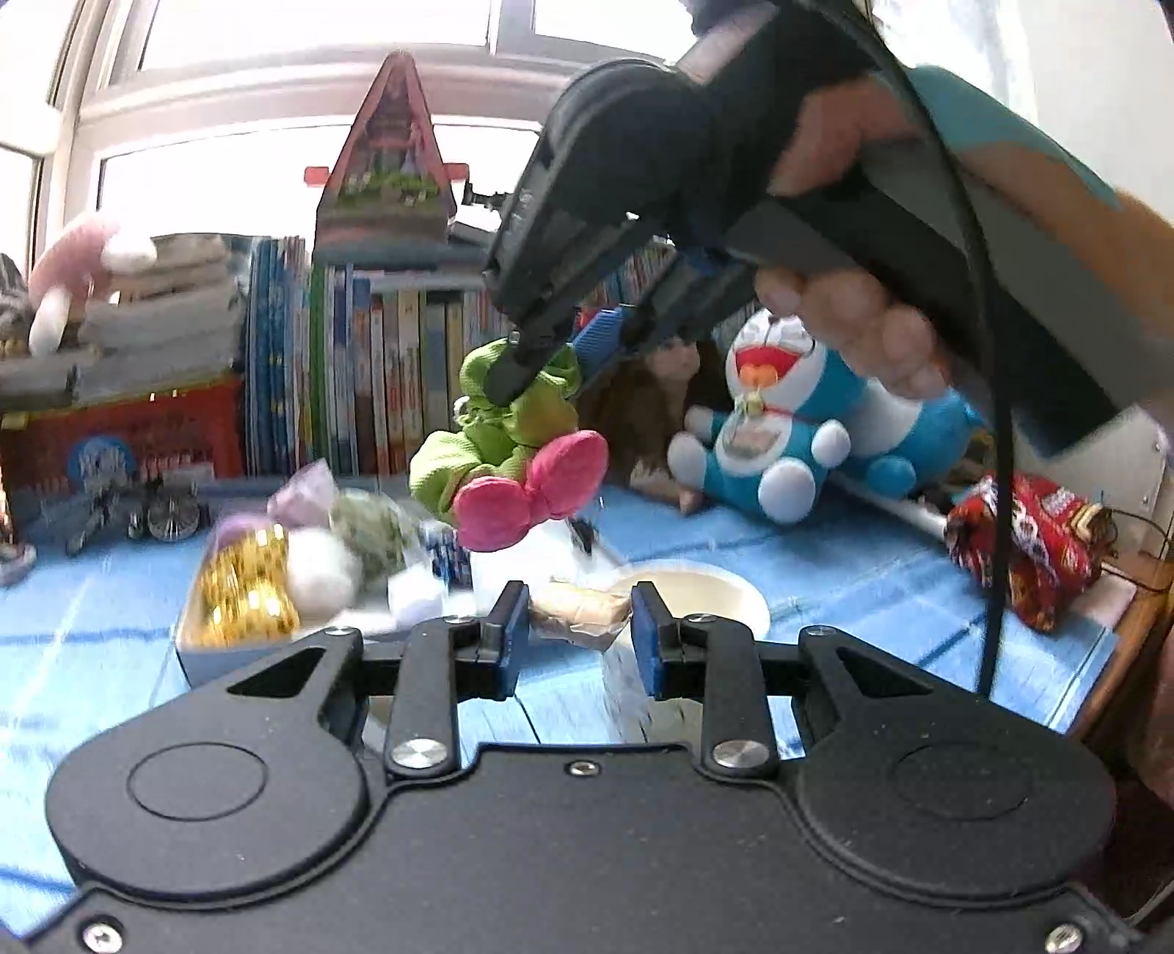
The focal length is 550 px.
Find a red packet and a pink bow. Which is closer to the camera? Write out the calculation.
Red packet: pixel (1027, 543), depth ≈ 32.8 cm
Pink bow: pixel (528, 492), depth ≈ 21.4 cm
Depths: 21.4 < 32.8
Closer: pink bow
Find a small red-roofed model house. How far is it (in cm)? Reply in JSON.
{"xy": [389, 161], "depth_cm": 60.0}
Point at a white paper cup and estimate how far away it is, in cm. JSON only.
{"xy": [704, 587], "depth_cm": 25.0}
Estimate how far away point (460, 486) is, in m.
0.214
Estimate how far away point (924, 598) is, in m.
0.384
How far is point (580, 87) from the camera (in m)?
0.113
